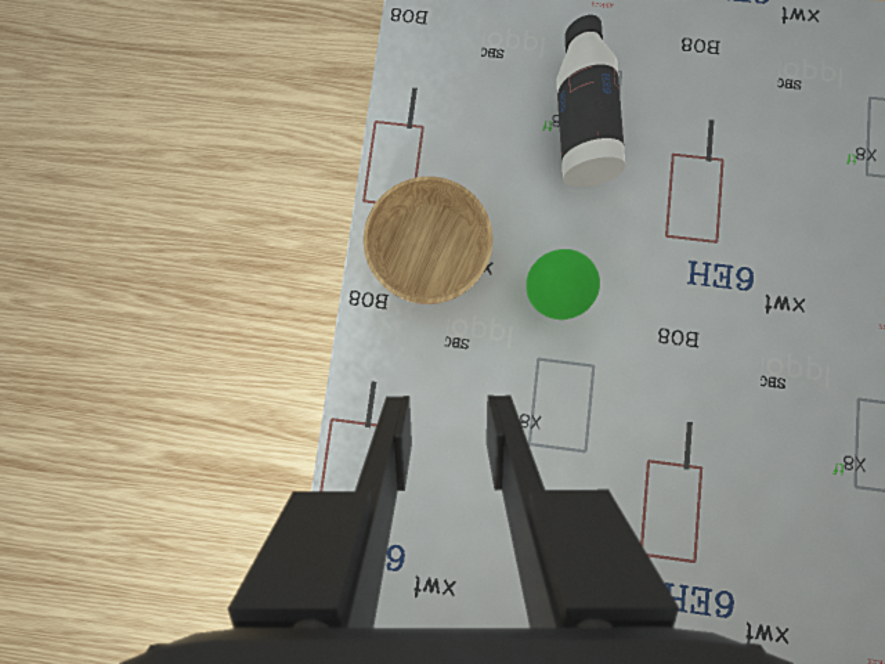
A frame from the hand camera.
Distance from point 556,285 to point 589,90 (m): 0.16
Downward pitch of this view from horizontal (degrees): 85
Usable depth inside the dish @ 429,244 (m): 0.03
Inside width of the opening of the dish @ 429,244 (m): 0.10
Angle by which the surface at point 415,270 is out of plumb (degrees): 90
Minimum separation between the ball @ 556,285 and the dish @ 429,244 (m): 0.03
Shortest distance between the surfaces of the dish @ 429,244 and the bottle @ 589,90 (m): 0.08
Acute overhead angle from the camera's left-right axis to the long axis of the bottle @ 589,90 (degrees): 88
